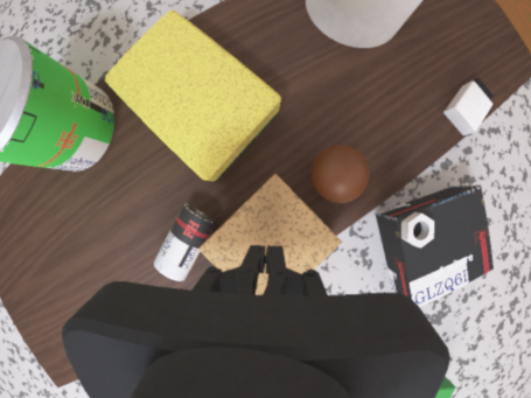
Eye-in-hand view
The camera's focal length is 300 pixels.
**Determine whether the nut at <425, 230> is within 7 centimeters of the end-effector fingertips. Reply YES or NO.**
NO

**How far is the sponge at <194, 95> from where the fingertips are? Roughly is fine.**
It measures 11 centimeters.

**how should the end effector move to reach the can at <33, 110>, relative to itself
Roughly is fine.**
It's 12 centimeters left, 9 centimeters up and 4 centimeters back.

**Is 8.4 centimeters more than the distance from the fingertips to the battery at <183, 243>? Reply YES or NO.**
YES

**Give me the range from the camera to the ball at <340, 174>. Roughly is fine.**
Somewhere near 18 centimeters.

